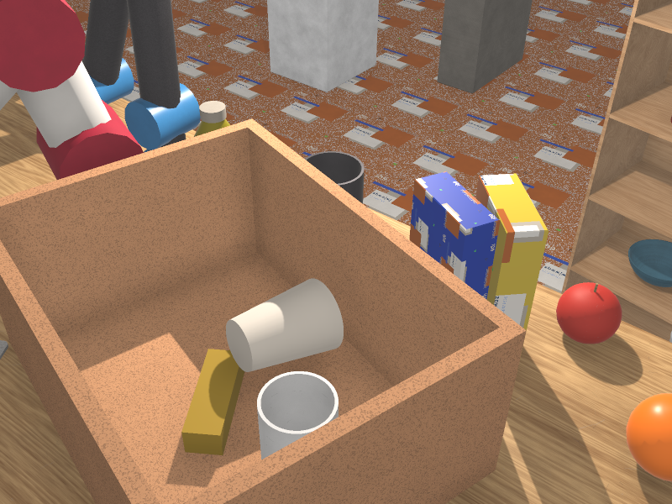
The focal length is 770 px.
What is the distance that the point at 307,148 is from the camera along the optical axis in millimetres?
2604

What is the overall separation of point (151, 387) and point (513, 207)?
385mm

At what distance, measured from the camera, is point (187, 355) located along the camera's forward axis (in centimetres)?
77.7

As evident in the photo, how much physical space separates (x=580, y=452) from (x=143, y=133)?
2.079ft

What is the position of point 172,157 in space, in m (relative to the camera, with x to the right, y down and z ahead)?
(-0.165, -0.096, 0.773)

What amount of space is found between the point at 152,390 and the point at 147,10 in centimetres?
43.0

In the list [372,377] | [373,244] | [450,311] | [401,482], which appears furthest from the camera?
[372,377]

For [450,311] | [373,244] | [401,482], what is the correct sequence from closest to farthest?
1. [401,482]
2. [450,311]
3. [373,244]

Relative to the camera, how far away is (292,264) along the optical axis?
2.754 feet

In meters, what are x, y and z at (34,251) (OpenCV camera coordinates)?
(-0.290, 0.000, 0.735)

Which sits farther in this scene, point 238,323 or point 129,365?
point 129,365

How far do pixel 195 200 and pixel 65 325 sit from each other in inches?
7.41

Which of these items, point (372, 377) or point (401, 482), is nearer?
point (401, 482)

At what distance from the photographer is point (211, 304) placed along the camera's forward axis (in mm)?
838

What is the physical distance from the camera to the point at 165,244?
2.709 feet

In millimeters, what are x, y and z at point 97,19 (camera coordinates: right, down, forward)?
(-297, -290, 955)

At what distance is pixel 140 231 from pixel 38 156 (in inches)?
14.95

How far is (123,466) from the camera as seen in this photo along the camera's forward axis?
1.547ft

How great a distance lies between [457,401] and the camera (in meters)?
0.56

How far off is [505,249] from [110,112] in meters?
0.44

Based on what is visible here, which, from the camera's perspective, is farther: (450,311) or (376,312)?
(376,312)

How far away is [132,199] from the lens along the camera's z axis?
2.529 ft

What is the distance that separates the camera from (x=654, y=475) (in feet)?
2.13
